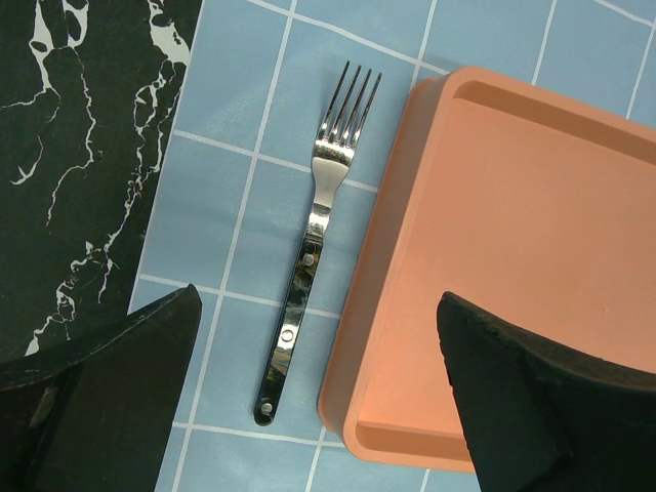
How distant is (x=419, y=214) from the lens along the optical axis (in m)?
0.239

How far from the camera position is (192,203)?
22.4 cm

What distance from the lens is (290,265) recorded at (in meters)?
0.239

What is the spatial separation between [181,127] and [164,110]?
13 millimetres

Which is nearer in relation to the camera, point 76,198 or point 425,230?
point 76,198

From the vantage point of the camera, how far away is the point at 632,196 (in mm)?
269

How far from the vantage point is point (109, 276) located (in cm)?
21.8

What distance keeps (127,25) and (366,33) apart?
0.131 meters

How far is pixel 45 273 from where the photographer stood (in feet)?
0.693

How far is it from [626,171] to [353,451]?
0.828ft

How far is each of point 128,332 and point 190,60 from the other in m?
0.171

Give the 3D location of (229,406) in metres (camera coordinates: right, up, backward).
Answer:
(-0.055, -0.094, -0.239)

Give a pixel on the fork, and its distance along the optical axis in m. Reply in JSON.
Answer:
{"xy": [313, 237], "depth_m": 0.232}

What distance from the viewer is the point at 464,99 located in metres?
0.235

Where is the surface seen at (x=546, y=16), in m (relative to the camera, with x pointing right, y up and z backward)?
(0.148, 0.151, -0.259)

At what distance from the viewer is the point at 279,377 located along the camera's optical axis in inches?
9.27

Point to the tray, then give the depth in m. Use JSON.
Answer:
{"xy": [513, 205], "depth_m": 0.251}

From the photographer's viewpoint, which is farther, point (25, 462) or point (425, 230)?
point (425, 230)

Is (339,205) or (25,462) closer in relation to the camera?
(25,462)
